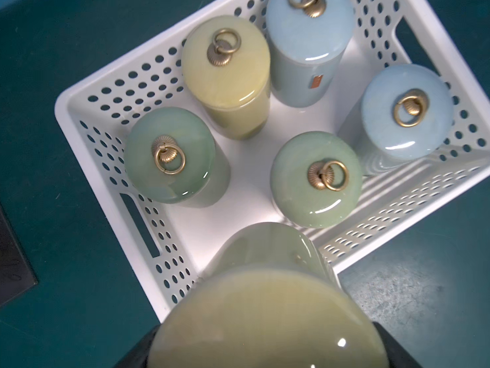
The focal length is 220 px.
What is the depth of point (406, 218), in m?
0.195
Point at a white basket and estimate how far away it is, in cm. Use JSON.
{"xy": [189, 232], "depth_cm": 26.9}
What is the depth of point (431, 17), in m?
0.202
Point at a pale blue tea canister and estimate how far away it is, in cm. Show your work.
Location: (310, 13)
Opposite edges: (270, 46), (346, 46)
Apparent span = 346 - 270 = 76 px
Actual span ≈ 6.6 cm
Depth = focal length * actual span / apparent span = 220 * 6.6 / 76 = 19.1 cm
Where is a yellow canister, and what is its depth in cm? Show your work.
Location: (226, 50)
Opposite edges: (184, 77), (269, 77)
Apparent span = 269 - 184 = 85 px
Actual span ≈ 7.2 cm
Depth = focal length * actual span / apparent span = 220 * 7.2 / 85 = 18.6 cm
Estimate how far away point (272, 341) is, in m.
0.063
